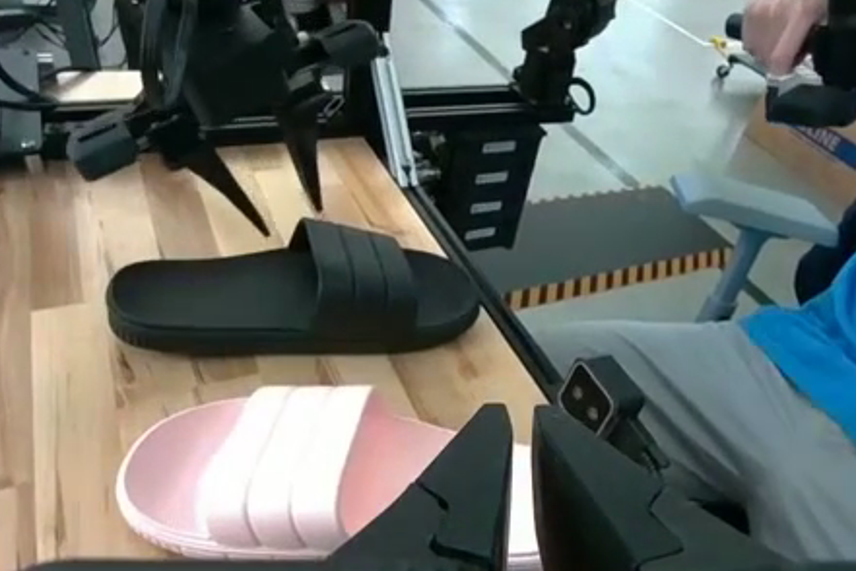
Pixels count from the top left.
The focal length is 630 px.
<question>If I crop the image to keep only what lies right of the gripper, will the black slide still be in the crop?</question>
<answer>No.</answer>
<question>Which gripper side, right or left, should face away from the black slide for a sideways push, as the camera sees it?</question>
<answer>Right.</answer>
